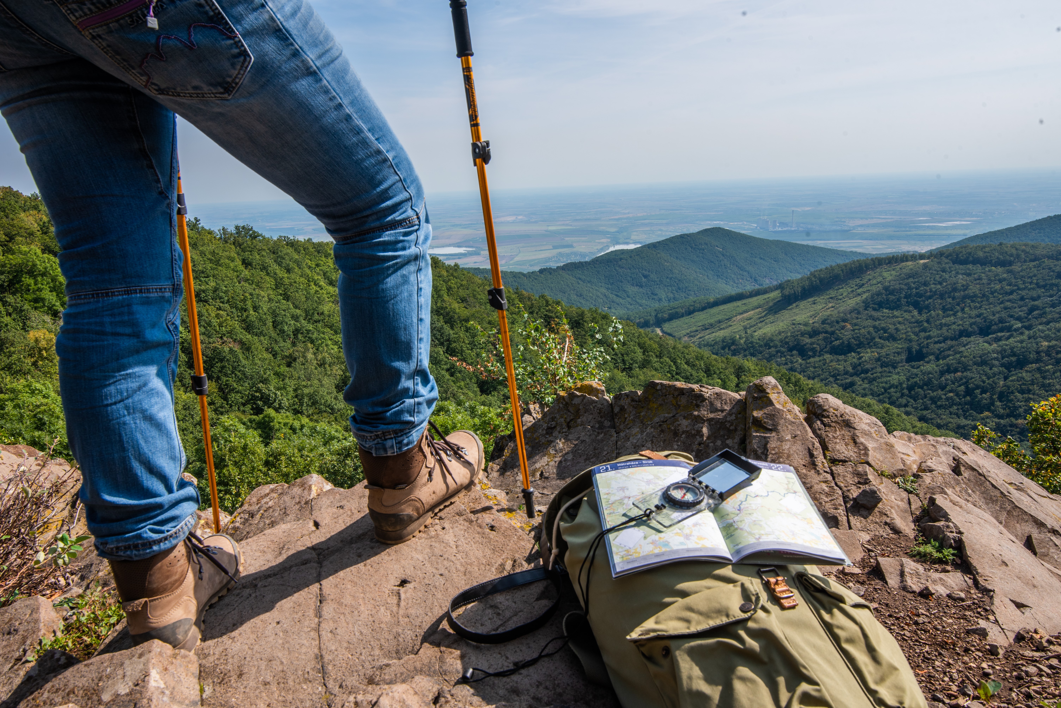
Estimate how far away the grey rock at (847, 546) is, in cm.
236.5
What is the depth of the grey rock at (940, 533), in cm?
237.9
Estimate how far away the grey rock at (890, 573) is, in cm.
216.0
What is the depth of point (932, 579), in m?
2.096
